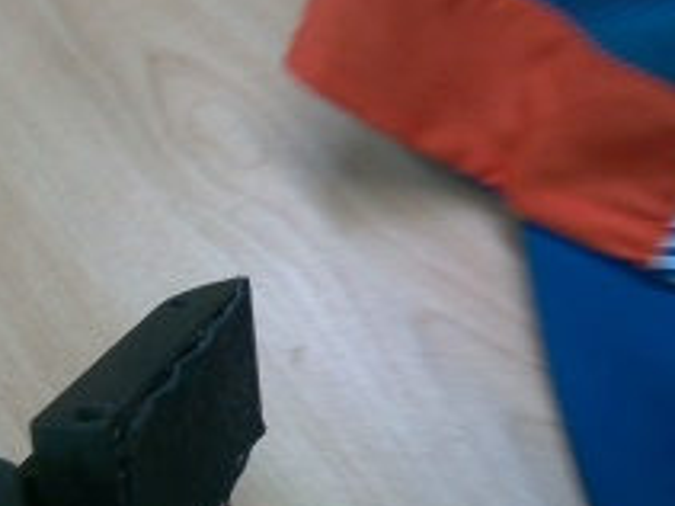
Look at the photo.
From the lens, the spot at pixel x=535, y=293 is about 0.141 metres away.
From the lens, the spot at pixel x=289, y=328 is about 0.147 metres away.
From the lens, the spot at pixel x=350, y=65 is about 0.138 metres away.
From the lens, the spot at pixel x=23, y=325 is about 0.153 metres away.
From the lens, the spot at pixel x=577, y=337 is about 0.131 metres away.
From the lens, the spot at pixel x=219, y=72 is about 0.184 metres away.
